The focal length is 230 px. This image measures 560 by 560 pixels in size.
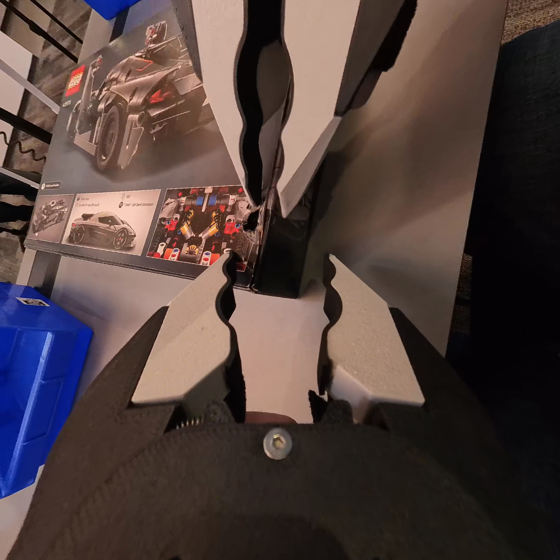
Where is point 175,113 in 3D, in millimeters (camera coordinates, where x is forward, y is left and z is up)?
(206, 91, 146)

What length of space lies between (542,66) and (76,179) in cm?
44.8

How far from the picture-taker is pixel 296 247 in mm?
180

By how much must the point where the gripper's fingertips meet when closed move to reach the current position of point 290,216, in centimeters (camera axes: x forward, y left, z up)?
(1.0, -0.7, 2.8)

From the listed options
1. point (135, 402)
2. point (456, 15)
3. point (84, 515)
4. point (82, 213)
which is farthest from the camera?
point (82, 213)

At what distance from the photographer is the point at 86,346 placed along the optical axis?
326 mm

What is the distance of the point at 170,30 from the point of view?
225mm

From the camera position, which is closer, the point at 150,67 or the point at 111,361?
the point at 111,361

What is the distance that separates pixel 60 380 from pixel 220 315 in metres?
0.350

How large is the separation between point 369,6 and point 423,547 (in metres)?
0.128

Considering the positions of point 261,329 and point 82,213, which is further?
point 82,213

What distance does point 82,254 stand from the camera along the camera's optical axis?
0.784 ft

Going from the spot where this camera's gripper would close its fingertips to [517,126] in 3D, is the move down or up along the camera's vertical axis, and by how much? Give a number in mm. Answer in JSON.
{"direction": "up", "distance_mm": 104}

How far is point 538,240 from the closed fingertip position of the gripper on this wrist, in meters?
0.210

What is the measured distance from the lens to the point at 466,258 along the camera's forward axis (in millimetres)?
722

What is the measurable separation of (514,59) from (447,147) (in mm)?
111

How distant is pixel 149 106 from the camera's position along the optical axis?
0.745 feet

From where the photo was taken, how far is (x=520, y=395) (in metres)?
0.169

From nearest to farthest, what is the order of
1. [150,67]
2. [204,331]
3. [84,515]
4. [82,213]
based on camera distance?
[84,515] < [204,331] < [150,67] < [82,213]

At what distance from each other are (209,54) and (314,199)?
0.118 meters

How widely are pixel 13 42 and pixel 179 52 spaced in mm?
5125

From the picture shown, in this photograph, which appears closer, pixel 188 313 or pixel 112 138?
pixel 188 313

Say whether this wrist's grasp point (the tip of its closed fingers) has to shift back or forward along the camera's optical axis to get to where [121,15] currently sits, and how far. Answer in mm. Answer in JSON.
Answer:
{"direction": "forward", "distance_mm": 303}

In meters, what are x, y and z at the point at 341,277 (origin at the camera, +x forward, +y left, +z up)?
(0.109, -0.028, 0.001)

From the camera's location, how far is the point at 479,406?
0.059 m

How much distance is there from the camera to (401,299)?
16.4 cm

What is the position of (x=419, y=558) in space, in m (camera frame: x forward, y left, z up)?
(0.036, -0.021, -0.043)
